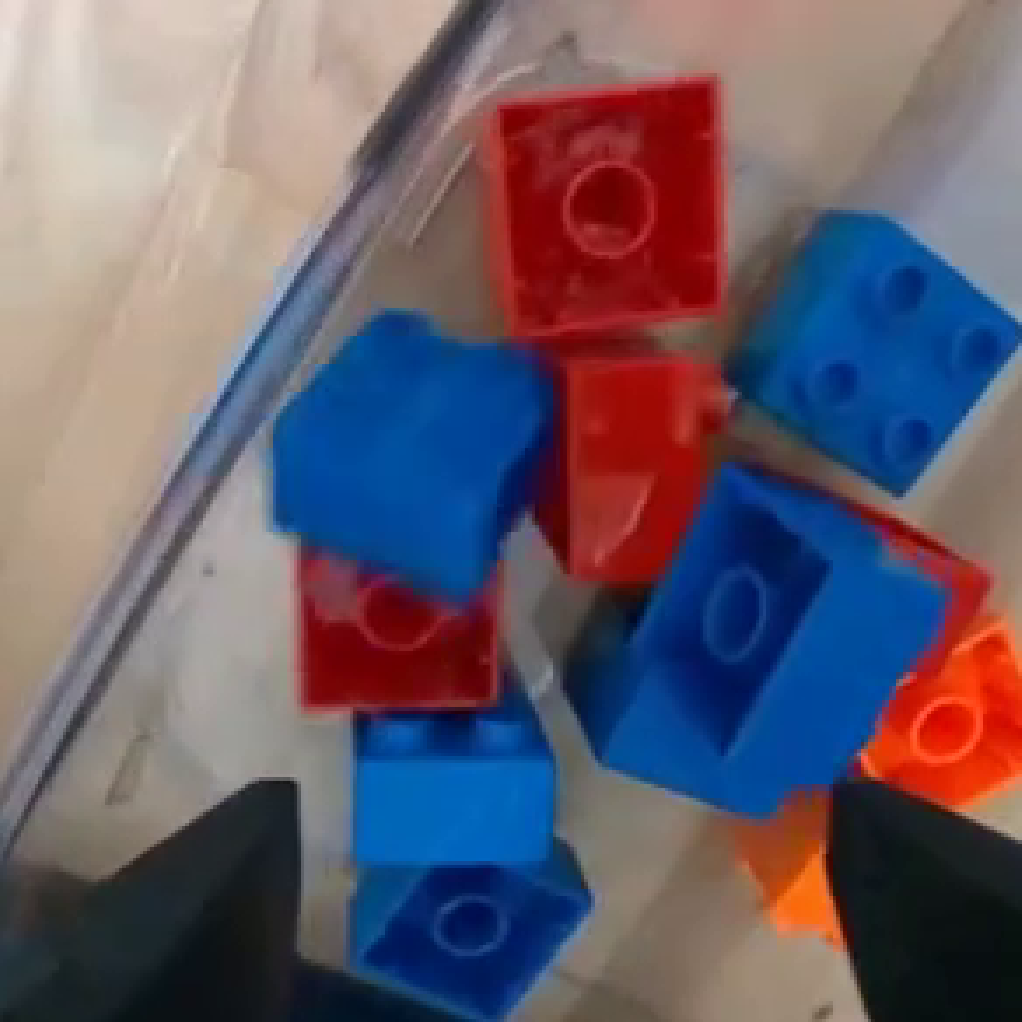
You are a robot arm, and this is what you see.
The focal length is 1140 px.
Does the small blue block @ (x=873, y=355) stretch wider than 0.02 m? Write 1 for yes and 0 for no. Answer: 1
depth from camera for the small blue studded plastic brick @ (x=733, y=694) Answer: 15.6 cm
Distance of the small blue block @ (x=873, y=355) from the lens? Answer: 17.3 cm
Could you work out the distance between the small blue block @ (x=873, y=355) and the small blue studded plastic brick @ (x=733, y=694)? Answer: 6.0 cm
